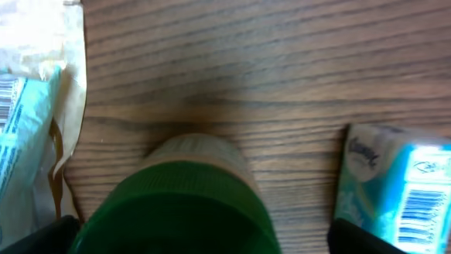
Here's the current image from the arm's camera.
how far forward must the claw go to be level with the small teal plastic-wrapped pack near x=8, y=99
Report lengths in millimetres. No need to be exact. 38
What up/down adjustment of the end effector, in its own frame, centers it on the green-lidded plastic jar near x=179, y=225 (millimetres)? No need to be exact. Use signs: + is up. 24
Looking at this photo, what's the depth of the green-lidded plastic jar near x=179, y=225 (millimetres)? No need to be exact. 64
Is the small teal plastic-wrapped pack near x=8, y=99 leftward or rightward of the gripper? left
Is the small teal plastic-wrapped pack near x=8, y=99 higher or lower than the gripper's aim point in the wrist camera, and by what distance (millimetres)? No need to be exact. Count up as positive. 40
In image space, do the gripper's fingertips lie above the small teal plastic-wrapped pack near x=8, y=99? no
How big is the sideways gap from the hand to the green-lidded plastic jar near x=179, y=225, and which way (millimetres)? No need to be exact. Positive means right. -8
